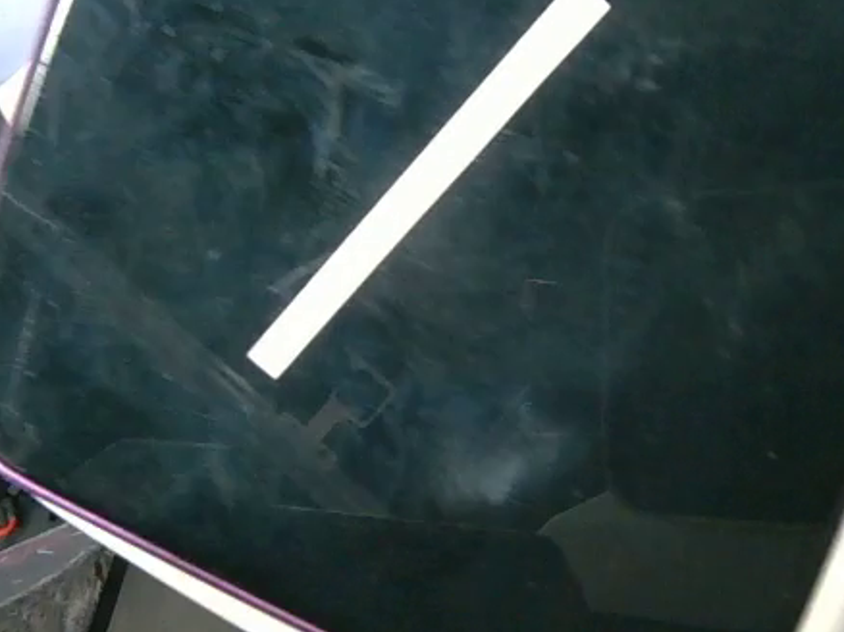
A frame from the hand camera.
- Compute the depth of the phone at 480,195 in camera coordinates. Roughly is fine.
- 6 centimeters
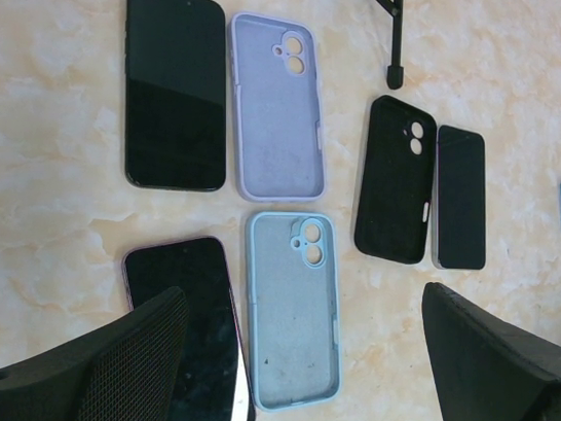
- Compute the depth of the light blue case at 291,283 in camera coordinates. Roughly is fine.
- 36 centimeters
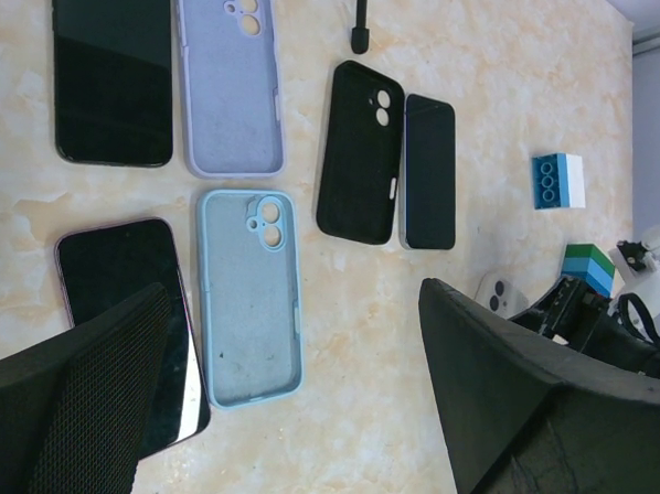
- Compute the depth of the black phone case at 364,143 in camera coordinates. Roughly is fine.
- 42 centimeters
